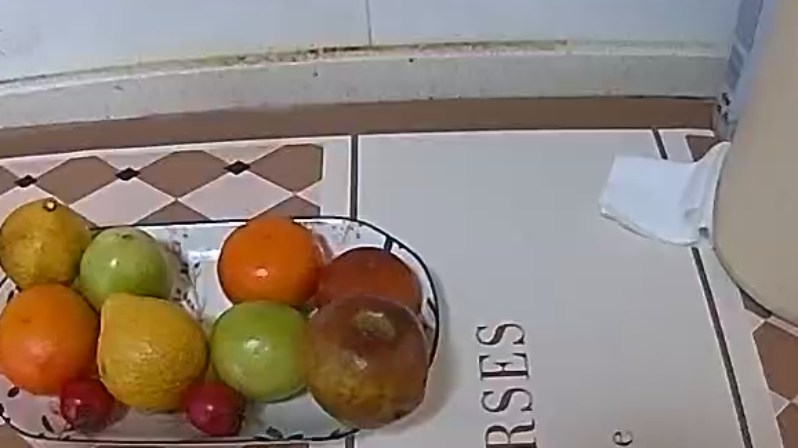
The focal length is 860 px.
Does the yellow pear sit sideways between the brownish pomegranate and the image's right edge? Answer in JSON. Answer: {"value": "no"}
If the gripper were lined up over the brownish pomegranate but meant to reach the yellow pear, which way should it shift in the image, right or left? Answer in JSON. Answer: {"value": "left"}
